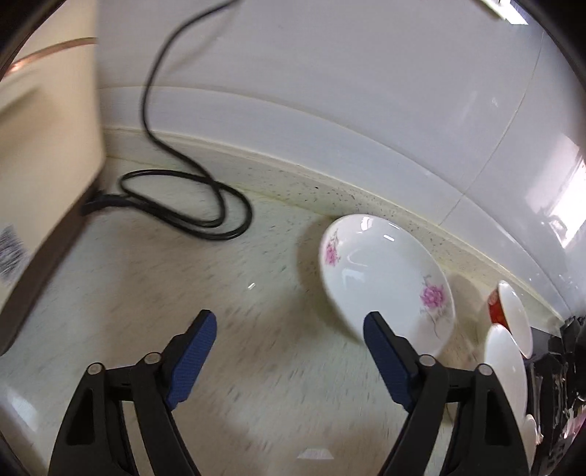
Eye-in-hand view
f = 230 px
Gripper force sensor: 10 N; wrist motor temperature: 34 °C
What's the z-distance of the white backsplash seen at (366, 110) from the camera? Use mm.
151 millimetres
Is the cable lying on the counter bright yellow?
No, it's black.
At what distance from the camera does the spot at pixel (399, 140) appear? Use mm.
163 millimetres
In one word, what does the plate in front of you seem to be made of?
Ceramic
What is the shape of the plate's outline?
The plate is round.
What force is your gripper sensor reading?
My gripper force sensor is reading 10 N.
